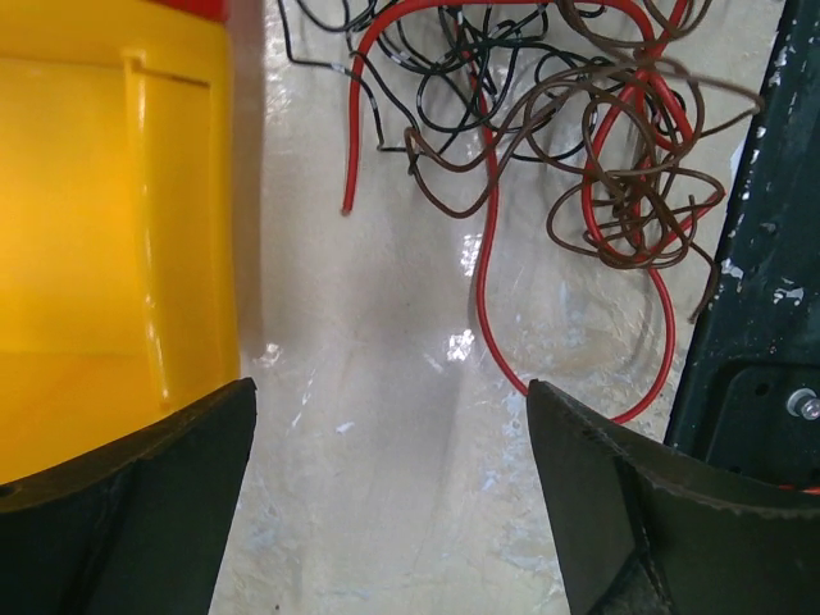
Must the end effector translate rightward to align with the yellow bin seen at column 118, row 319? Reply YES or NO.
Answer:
NO
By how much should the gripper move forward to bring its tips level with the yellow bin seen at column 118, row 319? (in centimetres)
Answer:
~3.8cm
